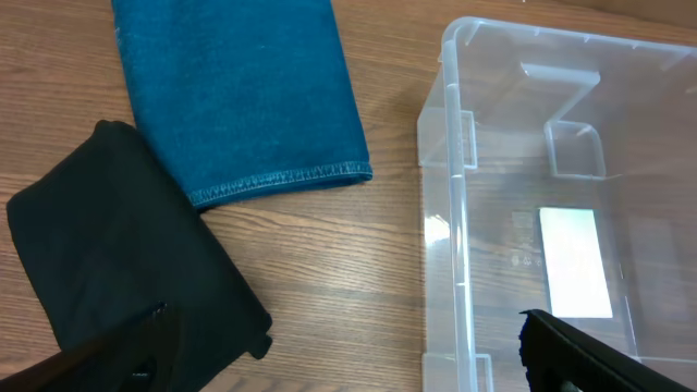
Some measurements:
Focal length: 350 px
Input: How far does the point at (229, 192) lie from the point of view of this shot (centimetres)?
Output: 33.8 cm
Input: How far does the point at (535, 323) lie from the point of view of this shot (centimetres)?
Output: 8.9 cm
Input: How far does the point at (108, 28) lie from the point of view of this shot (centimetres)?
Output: 41.1 cm
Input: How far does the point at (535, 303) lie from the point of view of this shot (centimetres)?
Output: 38.7 cm
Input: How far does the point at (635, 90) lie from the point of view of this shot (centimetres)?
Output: 38.6 cm
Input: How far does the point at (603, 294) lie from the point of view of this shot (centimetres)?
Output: 40.0 cm
